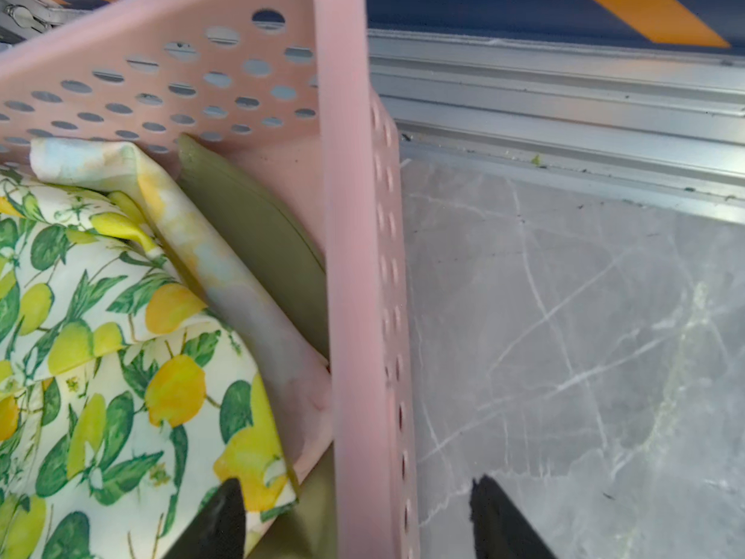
Pushing the lemon-print skirt seen at (42, 355) away from the pastel skirt seen at (206, 269): left or right, camera view?
Answer: left
If the arm picks up the lemon-print skirt seen at (42, 355) and sets it down on the pastel skirt seen at (206, 269), is its sideways motion in the image rightward?
Answer: yes
